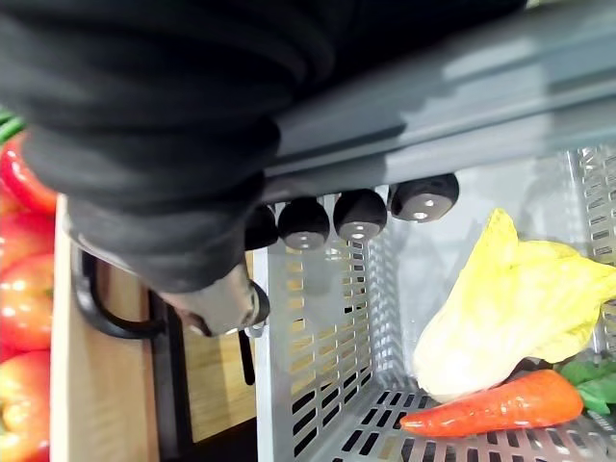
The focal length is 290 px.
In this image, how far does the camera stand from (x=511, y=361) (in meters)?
0.229

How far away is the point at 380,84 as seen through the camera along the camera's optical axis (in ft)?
0.198

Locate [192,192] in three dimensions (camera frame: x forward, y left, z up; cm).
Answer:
(5.1, 1.9, 0.9)

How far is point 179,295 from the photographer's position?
72 millimetres

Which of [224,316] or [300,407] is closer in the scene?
[224,316]

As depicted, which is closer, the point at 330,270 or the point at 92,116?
the point at 92,116

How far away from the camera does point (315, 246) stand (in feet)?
0.372

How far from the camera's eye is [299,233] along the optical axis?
4.12 inches

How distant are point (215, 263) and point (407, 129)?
54 millimetres

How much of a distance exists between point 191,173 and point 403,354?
344 millimetres

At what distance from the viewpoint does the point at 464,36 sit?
0.053 meters

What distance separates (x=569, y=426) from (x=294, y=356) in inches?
8.11

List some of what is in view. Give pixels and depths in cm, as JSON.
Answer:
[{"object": "carrot", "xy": [491, 408], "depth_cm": 22.0}, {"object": "basket", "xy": [319, 371], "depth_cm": 25.3}]

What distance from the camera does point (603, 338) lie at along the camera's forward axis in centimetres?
23.3

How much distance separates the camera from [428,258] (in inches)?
13.09

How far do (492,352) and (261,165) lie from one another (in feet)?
0.850

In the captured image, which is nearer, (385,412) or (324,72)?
(324,72)

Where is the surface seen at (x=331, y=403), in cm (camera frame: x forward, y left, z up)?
(26.4, -2.8, -14.6)
